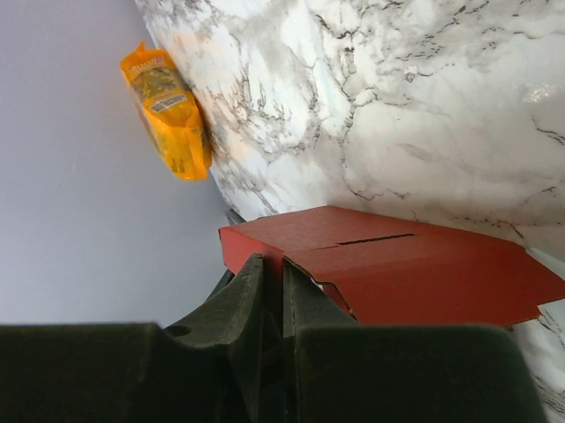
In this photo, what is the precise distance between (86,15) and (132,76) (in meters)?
0.17

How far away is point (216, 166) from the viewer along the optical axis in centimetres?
60.9

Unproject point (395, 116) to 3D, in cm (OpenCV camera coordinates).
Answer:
(4.8, -4.1, 15.5)

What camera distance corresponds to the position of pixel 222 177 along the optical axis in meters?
0.61

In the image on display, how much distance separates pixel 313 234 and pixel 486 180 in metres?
0.07

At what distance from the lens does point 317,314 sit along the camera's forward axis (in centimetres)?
8.2

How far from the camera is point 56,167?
623 millimetres

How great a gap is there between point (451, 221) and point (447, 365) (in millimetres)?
136

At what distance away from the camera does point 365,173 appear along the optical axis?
0.20m

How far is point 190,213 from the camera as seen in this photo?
2.415ft

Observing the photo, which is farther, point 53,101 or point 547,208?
point 53,101

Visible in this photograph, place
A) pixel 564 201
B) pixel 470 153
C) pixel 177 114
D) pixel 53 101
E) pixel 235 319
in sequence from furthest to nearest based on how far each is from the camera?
pixel 53 101 > pixel 177 114 > pixel 470 153 > pixel 564 201 > pixel 235 319

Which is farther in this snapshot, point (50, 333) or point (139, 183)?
point (139, 183)

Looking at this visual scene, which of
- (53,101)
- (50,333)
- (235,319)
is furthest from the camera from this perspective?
(53,101)

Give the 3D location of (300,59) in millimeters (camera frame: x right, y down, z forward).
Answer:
(10, -85, 203)

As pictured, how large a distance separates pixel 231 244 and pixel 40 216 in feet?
1.86

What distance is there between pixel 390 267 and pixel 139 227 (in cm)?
66.7

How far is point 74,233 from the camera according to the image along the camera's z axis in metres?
0.67

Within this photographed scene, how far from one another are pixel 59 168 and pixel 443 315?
681mm

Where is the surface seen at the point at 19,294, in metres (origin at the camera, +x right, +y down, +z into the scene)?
(-0.472, 0.149, 0.658)

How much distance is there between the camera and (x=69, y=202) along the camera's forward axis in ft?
2.12

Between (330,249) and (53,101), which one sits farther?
(53,101)

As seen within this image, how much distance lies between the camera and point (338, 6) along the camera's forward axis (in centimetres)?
15.4
